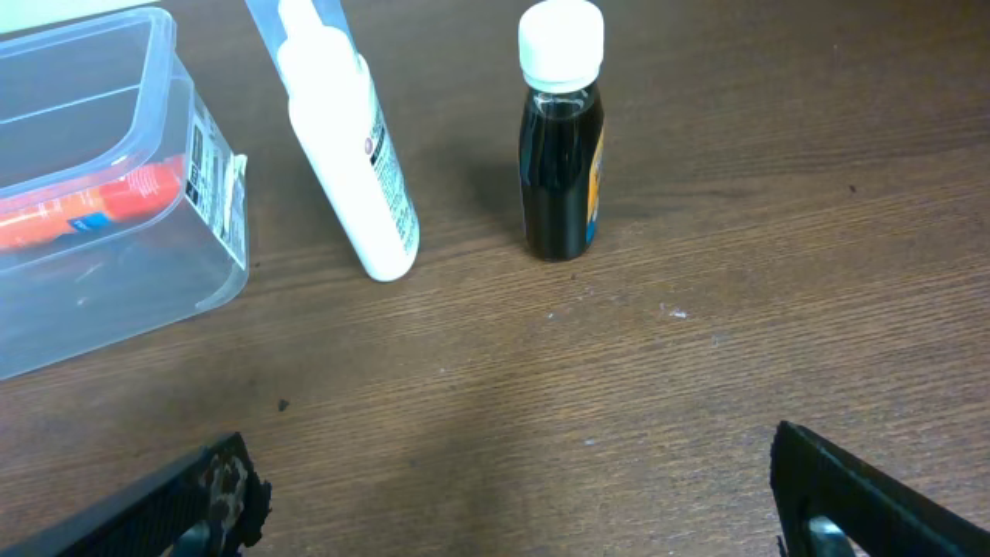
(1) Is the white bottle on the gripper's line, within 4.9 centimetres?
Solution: no
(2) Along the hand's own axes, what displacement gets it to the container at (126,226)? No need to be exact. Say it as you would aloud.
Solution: fifteen centimetres left, one centimetre up, twelve centimetres forward
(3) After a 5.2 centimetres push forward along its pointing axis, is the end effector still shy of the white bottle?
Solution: yes
